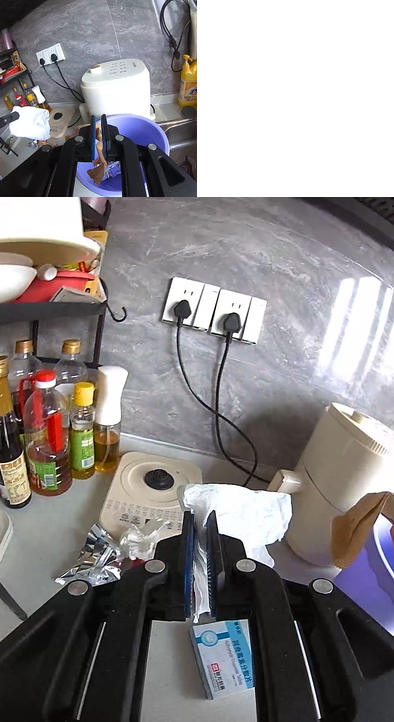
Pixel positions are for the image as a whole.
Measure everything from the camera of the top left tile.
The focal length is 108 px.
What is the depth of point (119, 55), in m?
0.425
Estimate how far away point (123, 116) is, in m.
0.251
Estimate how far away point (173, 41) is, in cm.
31.5
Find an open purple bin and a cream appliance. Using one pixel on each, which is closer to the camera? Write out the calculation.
Open purple bin: pixel (149, 124), depth: about 20.8 cm
Cream appliance: pixel (114, 90), depth: about 24.4 cm
Depths: 20.8 < 24.4
Closer: open purple bin
